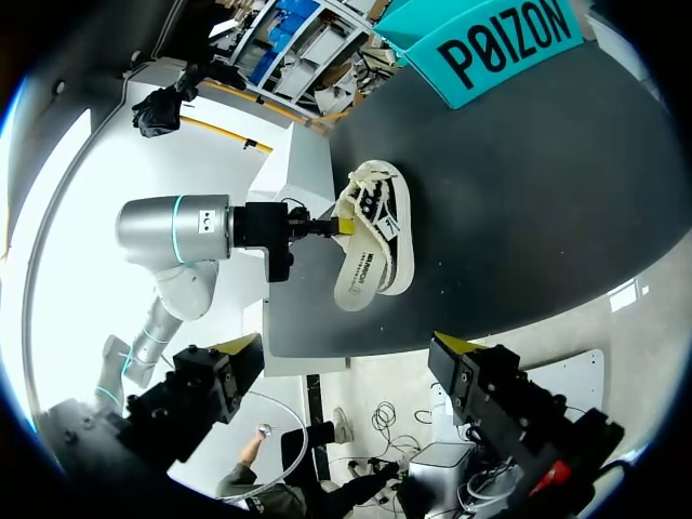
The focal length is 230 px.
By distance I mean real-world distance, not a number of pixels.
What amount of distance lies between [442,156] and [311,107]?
2.44 m

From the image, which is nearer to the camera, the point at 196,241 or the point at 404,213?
the point at 196,241

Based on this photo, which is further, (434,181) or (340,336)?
(340,336)

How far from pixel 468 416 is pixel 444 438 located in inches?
41.92

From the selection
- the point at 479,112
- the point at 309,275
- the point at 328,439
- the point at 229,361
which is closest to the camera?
the point at 229,361

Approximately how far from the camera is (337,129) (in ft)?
2.17

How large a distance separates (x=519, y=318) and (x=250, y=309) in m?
1.42

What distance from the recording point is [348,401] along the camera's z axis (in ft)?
4.39

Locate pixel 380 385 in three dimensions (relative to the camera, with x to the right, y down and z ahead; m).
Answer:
(0.183, 0.748, 1.186)

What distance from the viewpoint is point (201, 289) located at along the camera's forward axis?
297 mm

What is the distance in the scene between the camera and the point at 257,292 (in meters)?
1.58

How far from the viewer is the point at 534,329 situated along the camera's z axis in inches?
25.36

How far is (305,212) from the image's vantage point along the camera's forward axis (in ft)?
1.05

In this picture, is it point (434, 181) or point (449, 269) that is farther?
point (434, 181)

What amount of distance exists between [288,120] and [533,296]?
98.76 inches

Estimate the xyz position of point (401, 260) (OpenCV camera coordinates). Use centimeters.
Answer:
(7.8, 0.3, 33.1)

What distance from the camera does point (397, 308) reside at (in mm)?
355

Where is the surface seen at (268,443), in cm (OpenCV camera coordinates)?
(-60.3, 139.7, 121.2)

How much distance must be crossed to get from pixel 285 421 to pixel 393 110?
1.93 meters

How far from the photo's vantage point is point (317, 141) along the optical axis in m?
0.64

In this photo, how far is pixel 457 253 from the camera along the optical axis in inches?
11.55

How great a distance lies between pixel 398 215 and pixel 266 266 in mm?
212

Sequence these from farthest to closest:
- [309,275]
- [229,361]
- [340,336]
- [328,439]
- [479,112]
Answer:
[328,439] → [309,275] → [340,336] → [479,112] → [229,361]
